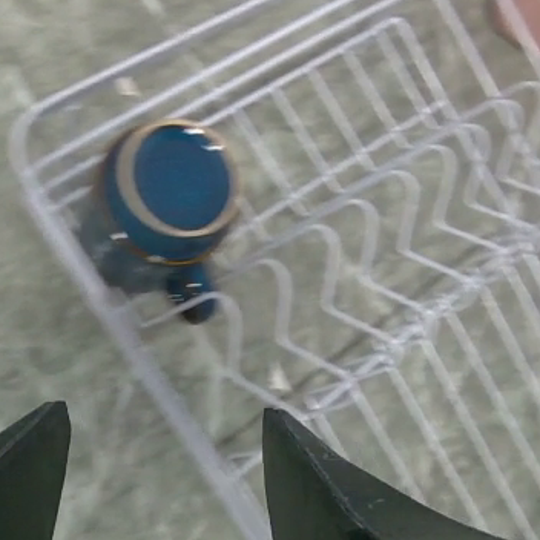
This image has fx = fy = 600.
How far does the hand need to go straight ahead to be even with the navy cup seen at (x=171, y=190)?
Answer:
It's 4.8 inches.
